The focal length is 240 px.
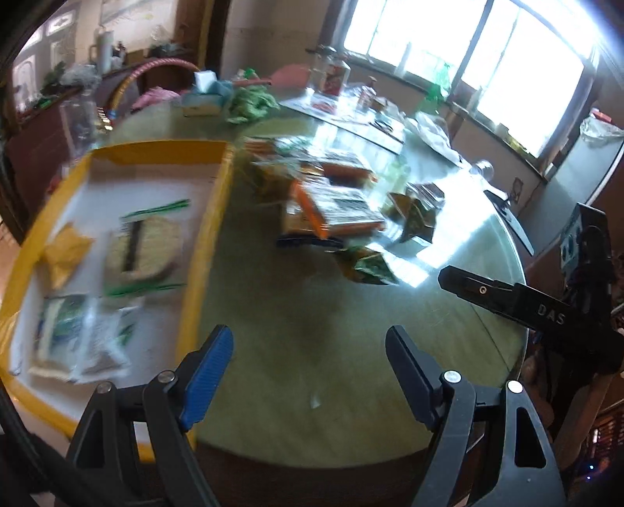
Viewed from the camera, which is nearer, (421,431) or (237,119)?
(421,431)

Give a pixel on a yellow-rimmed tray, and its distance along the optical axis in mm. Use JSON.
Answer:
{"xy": [212, 218], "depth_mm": 190}

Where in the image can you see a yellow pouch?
[64, 253]

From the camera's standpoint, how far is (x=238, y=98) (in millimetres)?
388

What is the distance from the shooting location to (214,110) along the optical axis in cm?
37.6

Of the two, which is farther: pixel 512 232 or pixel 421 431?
pixel 512 232

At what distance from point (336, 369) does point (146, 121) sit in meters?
0.558

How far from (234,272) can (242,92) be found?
1.296 feet

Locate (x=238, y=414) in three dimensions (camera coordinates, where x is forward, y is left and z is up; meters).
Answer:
(0.166, 0.059, -0.126)

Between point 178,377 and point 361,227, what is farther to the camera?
point 361,227

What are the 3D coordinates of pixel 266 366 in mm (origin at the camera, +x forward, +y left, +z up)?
(197, 38, -90)

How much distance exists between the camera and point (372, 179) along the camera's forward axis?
35.0 cm

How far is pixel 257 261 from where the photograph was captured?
25.5cm

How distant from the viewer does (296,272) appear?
260 mm

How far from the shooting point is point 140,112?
0.373 meters

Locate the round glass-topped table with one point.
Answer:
(296, 351)

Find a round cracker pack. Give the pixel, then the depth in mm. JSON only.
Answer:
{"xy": [144, 249], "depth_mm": 173}

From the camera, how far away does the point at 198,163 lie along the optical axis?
261mm

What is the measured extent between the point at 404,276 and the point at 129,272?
30.2cm

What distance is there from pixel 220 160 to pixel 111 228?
15.3 cm

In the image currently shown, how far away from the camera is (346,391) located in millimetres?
198
